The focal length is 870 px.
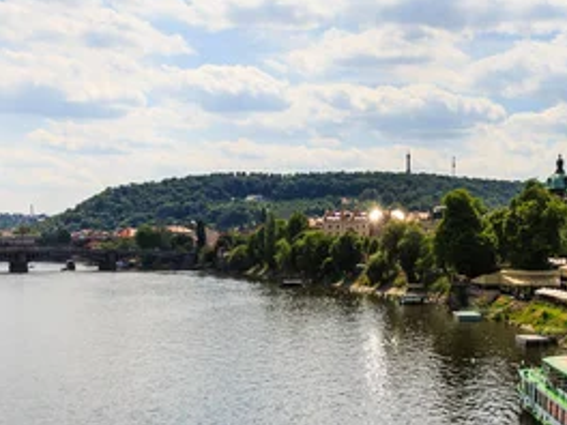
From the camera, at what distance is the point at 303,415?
63.1 metres

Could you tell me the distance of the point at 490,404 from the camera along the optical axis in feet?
209

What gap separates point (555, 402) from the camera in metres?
53.2

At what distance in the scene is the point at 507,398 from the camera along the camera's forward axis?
215 feet

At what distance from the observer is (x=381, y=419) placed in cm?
6041

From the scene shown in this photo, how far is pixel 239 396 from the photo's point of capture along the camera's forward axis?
70.7m

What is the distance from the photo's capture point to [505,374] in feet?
248

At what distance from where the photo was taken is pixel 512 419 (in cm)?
5868
